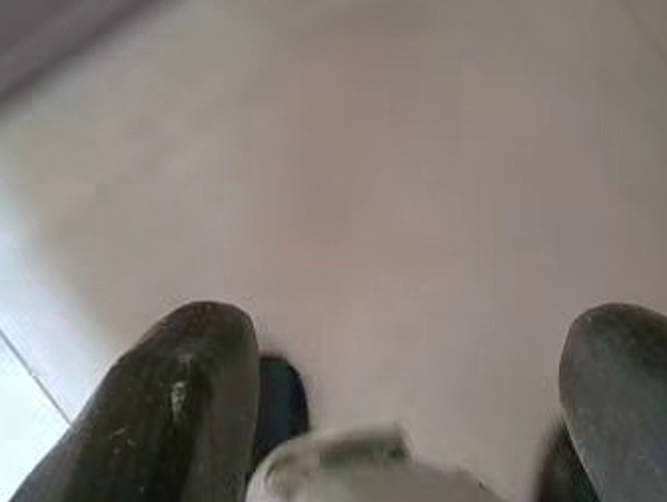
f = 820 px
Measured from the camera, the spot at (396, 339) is 642 millimeters away.
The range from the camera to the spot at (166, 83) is 638 millimeters.
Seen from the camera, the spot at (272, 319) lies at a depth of 633 millimeters.
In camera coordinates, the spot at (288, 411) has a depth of 618 millimeters.
